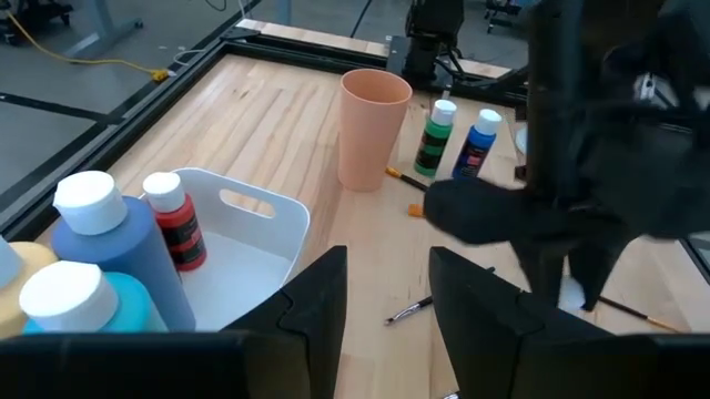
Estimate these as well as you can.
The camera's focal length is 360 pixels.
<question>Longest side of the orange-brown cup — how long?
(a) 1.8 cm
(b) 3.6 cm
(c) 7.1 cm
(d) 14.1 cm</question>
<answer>d</answer>
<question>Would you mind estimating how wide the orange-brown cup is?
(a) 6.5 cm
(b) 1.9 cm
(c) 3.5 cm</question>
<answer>a</answer>
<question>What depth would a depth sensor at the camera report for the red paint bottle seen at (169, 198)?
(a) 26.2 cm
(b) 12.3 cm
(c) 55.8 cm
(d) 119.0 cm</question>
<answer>a</answer>
